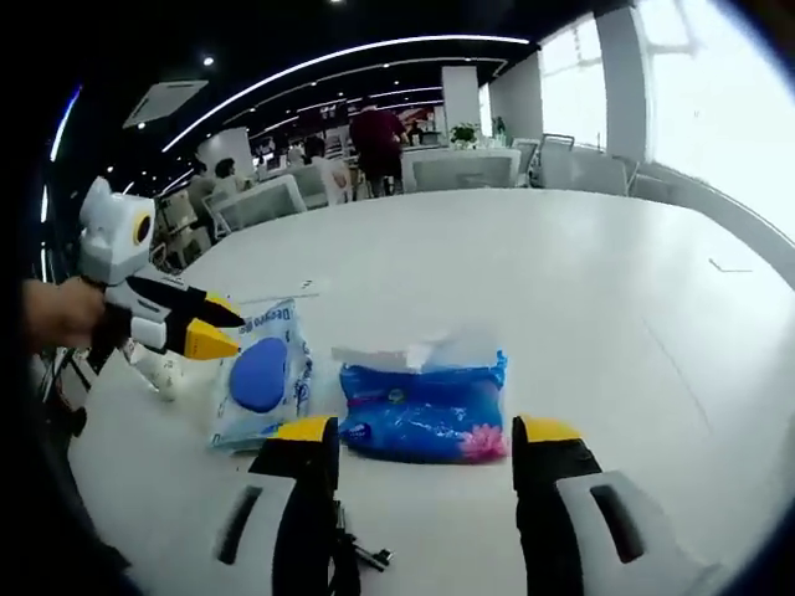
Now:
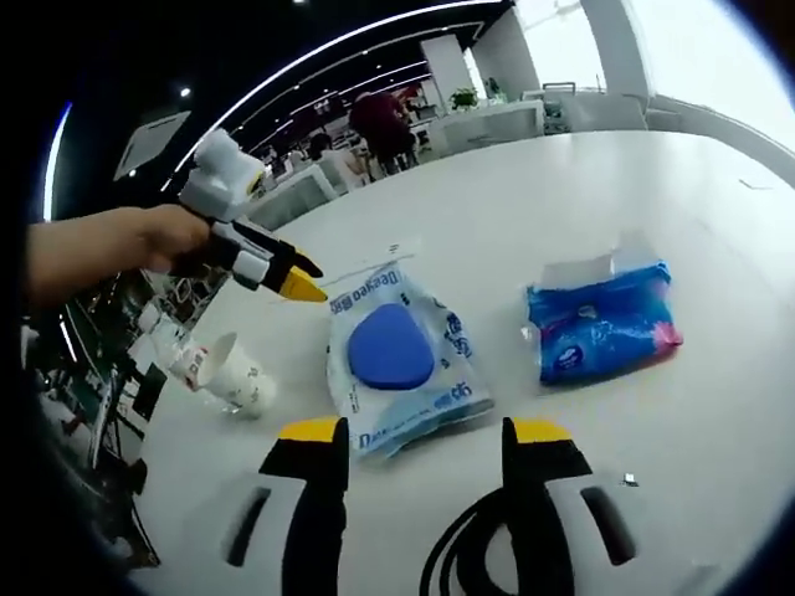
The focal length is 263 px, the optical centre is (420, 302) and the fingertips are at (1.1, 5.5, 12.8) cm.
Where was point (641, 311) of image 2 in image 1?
[468, 408]
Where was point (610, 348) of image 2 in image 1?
[402, 436]
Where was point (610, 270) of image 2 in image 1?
[409, 365]
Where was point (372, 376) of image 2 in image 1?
[238, 394]
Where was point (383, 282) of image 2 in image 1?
[277, 316]
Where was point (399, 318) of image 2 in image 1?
[275, 352]
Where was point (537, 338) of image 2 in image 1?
[346, 404]
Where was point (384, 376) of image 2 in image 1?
[245, 397]
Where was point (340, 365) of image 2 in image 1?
[224, 378]
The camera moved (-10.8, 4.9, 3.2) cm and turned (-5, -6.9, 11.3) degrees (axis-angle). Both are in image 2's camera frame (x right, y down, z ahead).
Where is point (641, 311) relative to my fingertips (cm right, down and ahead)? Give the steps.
In image 1: (468, 408)
Lens distortion: too large to triangulate
Estimated depth ≈ 15.3 cm
Right of the camera ≈ 17.5 cm
Down from the camera ≈ 0.7 cm
Offset = (right, down, depth) − fingertips = (17.5, 0.7, 15.3) − (1.1, 5.5, 12.8) = (16.4, -4.8, 2.5) cm
Between the fingers? no
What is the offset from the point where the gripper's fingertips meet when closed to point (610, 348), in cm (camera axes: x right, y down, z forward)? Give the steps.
In image 1: (402, 436)
Lens distortion: too large to triangulate
Estimated depth ≈ 15.0 cm
Right of the camera ≈ 13.6 cm
Down from the camera ≈ 3.3 cm
Offset = (right, down, depth) − fingertips = (13.6, 3.3, 15.0) − (1.1, 5.5, 12.8) = (12.5, -2.2, 2.2) cm
Between the fingers? no
